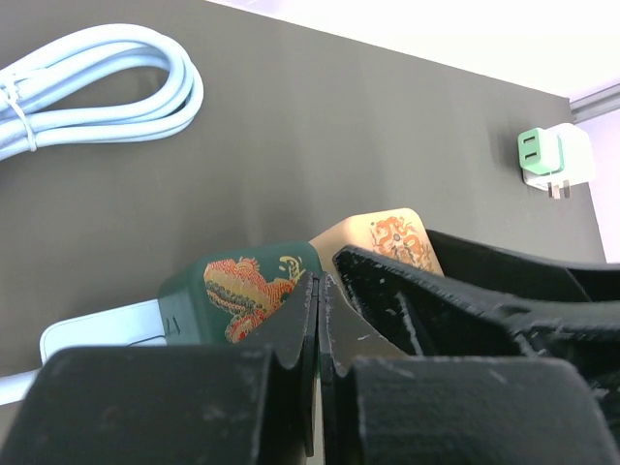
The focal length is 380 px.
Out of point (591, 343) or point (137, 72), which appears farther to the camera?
point (137, 72)

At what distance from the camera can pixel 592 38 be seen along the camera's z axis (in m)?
0.40

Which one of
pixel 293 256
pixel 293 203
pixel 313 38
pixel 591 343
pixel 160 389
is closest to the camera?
pixel 160 389

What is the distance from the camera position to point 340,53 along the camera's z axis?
307 millimetres

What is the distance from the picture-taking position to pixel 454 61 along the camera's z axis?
390 mm

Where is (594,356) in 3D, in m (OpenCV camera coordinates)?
(0.068, 0.030, 0.091)

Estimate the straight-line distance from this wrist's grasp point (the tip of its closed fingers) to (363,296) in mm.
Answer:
22

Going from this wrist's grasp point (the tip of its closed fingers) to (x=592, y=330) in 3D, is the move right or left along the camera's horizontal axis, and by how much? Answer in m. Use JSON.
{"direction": "right", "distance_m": 0.066}

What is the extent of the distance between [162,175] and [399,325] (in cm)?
15.3

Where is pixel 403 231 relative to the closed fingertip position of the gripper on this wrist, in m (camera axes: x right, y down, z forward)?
(0.043, -0.020, 0.039)

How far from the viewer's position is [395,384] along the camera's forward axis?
0.03 m

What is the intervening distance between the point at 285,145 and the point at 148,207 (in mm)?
102

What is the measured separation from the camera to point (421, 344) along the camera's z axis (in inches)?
5.37

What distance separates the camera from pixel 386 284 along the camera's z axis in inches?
5.80

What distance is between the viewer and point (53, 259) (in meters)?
0.18

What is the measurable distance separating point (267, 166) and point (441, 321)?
163 mm

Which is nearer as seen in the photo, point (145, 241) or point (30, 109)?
point (30, 109)

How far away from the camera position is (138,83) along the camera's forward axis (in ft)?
0.70

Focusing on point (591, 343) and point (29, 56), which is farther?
point (29, 56)

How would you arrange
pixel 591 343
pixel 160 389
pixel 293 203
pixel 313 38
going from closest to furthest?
pixel 160 389 < pixel 591 343 < pixel 293 203 < pixel 313 38

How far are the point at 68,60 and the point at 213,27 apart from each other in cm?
11.0

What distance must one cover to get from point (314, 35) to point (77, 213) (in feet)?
0.71

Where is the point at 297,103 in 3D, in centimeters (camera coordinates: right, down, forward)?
(-1.2, -9.4, 27.5)

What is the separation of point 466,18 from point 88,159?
1.032 ft

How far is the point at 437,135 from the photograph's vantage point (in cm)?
36.3

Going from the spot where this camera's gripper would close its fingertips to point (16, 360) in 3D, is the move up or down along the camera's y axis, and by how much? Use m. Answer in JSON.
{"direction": "down", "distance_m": 0.037}

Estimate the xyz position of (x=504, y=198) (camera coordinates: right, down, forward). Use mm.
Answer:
(208, -39, 414)
